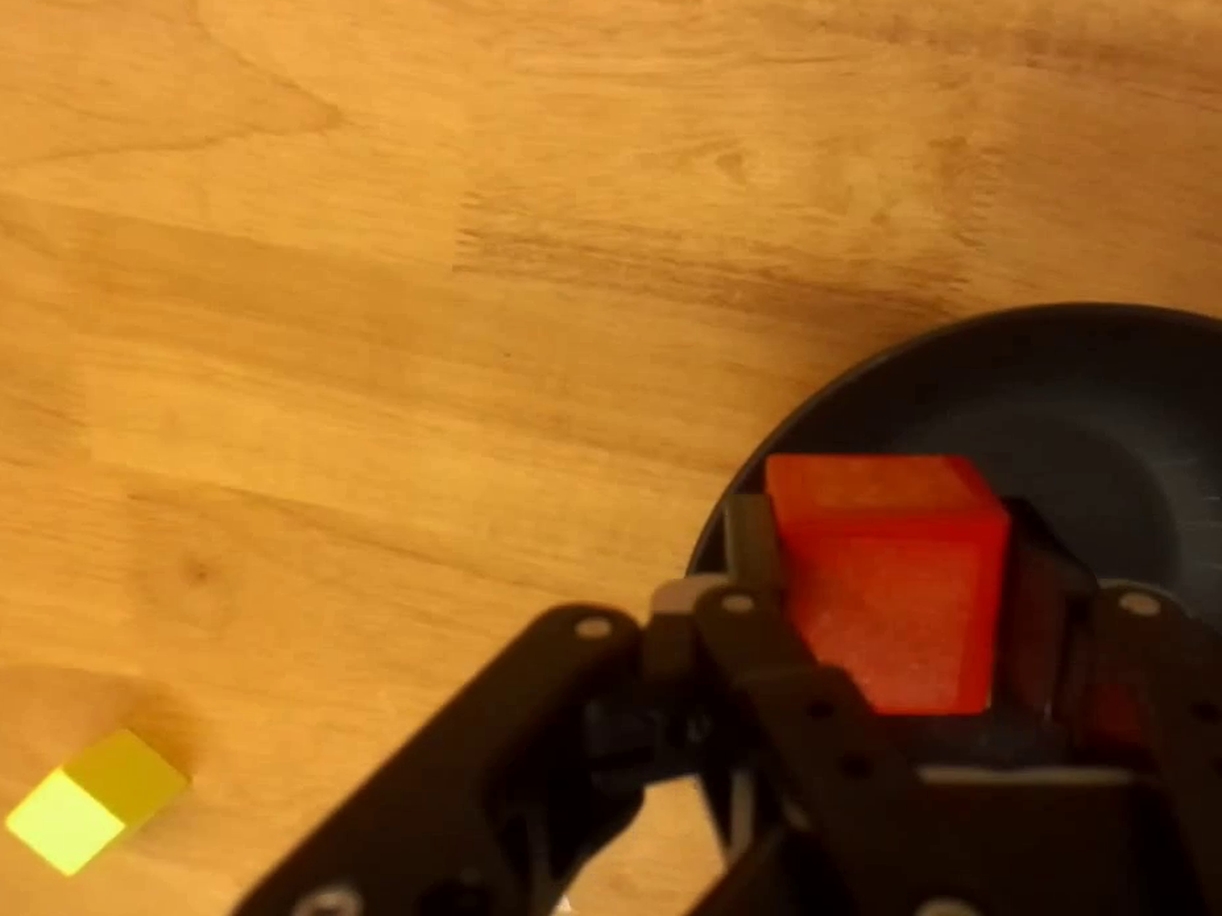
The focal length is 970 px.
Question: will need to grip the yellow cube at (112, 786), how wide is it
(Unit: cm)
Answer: Approximately 2.9cm

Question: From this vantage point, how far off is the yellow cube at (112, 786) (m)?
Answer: Approximately 0.317m

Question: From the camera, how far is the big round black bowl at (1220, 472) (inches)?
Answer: Approximately 9.6in

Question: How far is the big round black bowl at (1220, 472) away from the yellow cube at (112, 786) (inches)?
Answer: Approximately 13.7in

